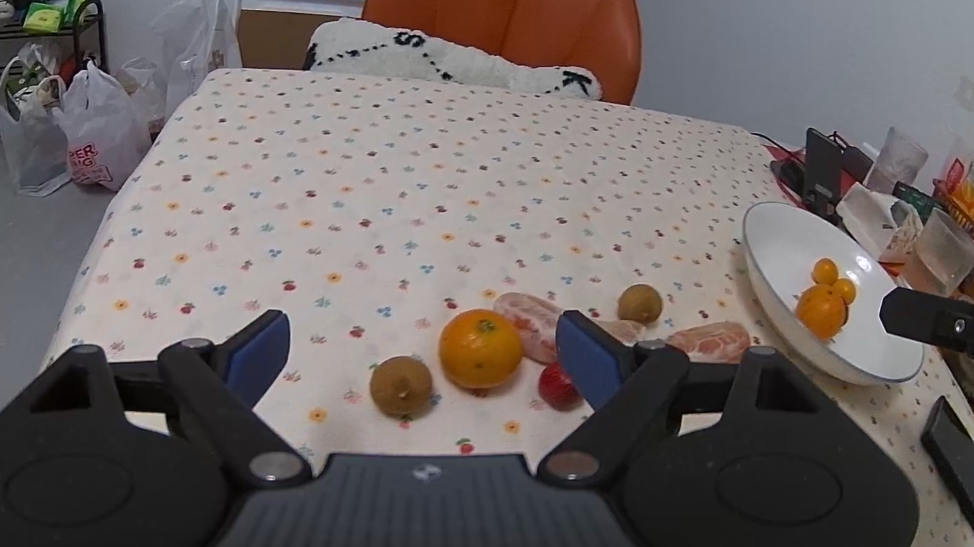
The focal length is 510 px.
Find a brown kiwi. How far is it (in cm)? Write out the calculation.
Pixel: (401, 386)
Opposite edges: (369, 391), (432, 384)
Apparent size = √((432 − 369)² + (391 − 384)²) = 63 px
Real size ≈ 2.7 cm
Depth = focal length × real size / apparent size = 510 × 2.7 / 63 = 21.9 cm
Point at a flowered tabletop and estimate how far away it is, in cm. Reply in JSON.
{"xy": [403, 186], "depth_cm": 36.0}
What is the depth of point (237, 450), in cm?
6.2
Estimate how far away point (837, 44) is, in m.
0.832
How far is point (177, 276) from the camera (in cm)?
25.0
